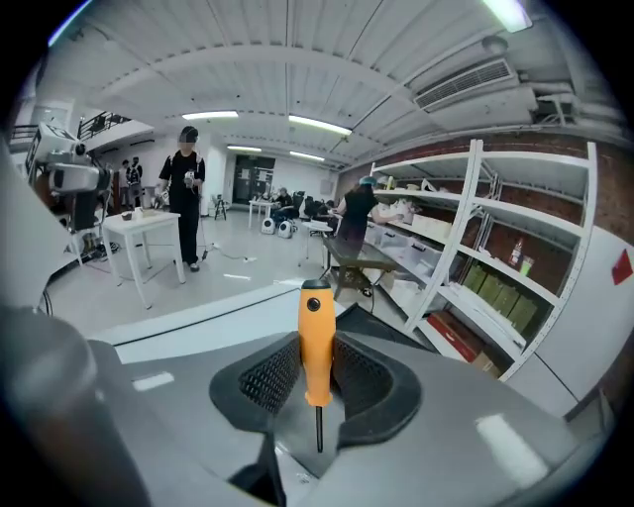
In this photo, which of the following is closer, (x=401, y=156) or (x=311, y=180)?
(x=401, y=156)

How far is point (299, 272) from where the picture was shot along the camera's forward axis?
229.4 cm

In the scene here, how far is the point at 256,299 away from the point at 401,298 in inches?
66.28

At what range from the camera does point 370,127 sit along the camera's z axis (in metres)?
2.595

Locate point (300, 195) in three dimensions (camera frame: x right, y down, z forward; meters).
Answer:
(-0.512, -2.032, 4.727)

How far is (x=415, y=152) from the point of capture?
88.66 inches

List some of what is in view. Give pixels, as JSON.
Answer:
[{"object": "orange-handled screwdriver", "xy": [315, 336]}]

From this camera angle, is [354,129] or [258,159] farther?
[258,159]

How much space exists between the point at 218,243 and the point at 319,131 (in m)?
3.795

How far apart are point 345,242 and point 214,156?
18.540ft

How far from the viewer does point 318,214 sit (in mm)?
4562

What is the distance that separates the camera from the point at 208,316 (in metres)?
0.278

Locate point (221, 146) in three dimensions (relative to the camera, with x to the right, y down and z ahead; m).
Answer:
(-3.533, -4.144, 4.275)

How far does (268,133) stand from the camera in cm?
385.3

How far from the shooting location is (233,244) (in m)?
2.707

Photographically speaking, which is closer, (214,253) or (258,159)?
(214,253)

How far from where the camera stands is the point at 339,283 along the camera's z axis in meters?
1.433

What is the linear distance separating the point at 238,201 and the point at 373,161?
561.0 centimetres
